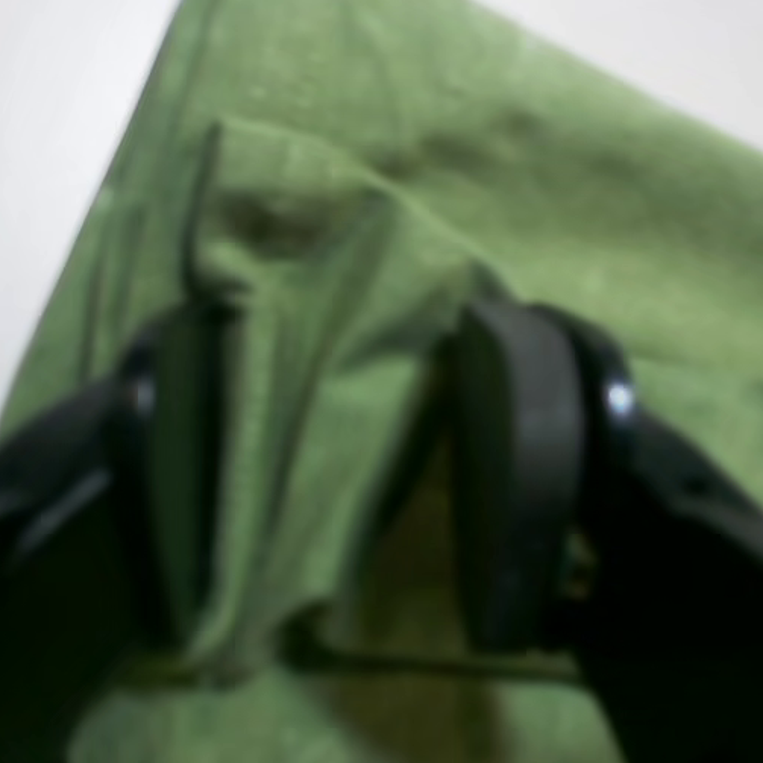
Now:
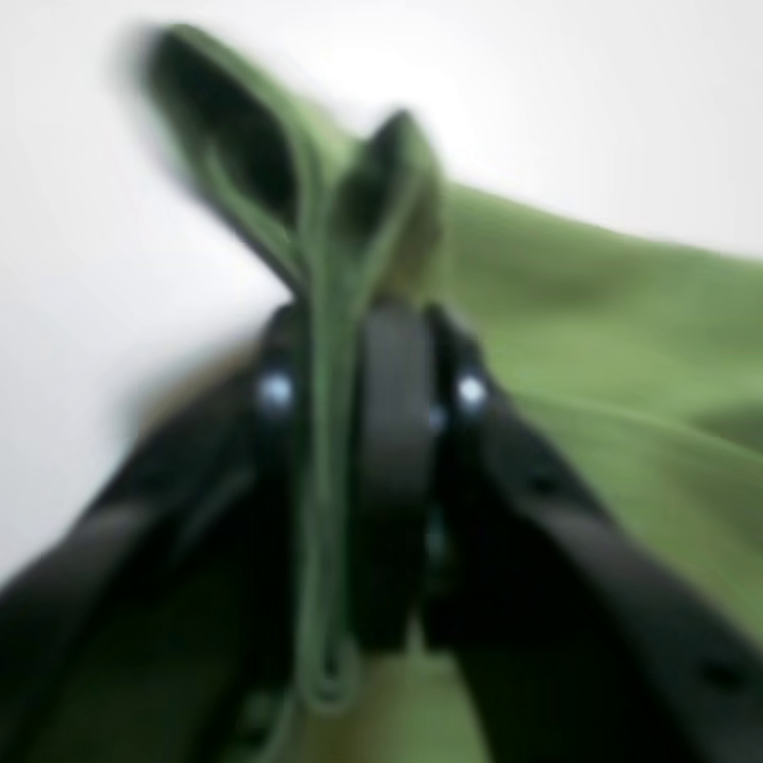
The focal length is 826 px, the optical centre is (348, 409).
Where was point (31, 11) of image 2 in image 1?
out of view
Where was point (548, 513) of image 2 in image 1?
on the gripper
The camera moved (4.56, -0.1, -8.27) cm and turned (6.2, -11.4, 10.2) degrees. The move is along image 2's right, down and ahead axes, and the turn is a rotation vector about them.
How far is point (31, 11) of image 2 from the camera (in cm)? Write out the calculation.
Match in image 1: out of view, so can't triangulate
Depth ~ 22.4 cm
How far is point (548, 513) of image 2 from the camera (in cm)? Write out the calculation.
Match in image 1: it moves with the camera, so can't triangulate
Depth ~ 8.2 cm
